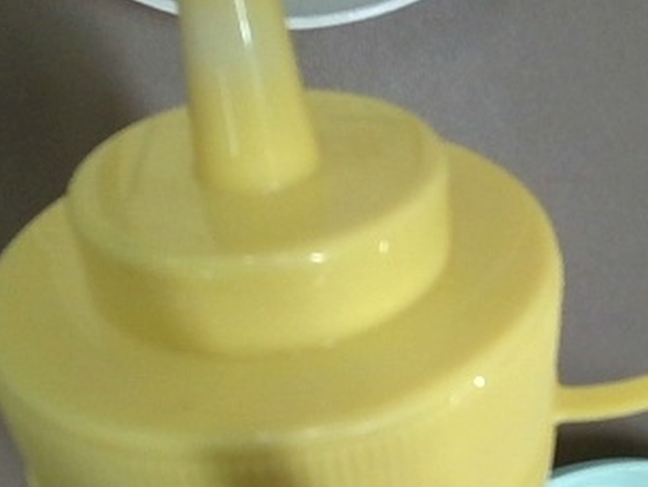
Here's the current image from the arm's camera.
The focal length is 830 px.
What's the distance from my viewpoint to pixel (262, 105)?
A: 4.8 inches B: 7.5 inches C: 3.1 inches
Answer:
C
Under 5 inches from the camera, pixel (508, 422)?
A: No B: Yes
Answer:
B
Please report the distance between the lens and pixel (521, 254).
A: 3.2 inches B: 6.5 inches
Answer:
A
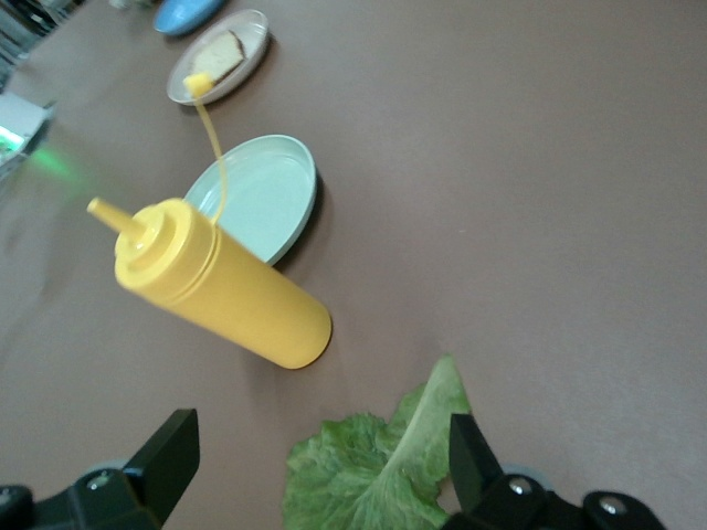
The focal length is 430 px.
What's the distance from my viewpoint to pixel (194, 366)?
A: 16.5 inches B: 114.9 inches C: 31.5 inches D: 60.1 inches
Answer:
A
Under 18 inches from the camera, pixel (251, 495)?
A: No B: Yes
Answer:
B
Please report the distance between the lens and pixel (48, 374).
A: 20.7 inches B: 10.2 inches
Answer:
A
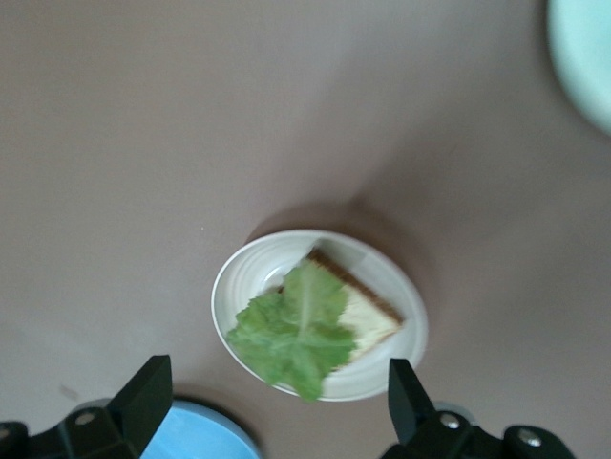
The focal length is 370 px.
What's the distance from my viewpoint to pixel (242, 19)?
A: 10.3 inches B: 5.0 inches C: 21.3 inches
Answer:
A
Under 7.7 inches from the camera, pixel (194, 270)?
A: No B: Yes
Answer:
A
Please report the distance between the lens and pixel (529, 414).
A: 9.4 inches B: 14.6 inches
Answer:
B
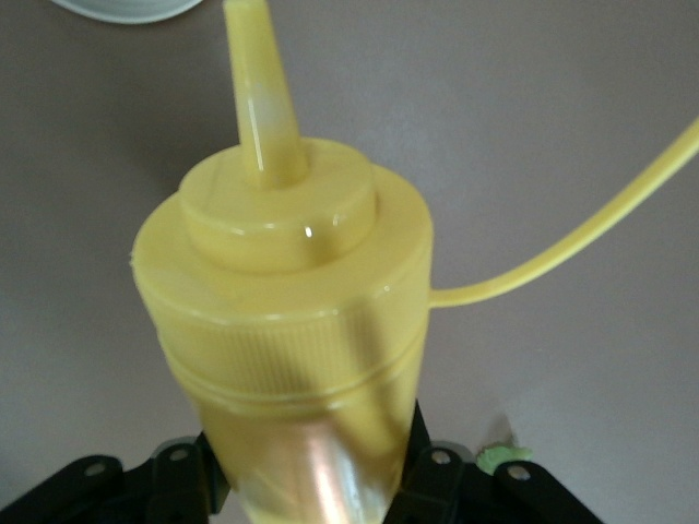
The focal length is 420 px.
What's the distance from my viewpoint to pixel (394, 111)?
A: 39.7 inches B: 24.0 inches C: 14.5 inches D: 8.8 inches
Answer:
C
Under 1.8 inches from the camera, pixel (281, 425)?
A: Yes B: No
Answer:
B
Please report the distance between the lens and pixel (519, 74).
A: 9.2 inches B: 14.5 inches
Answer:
B
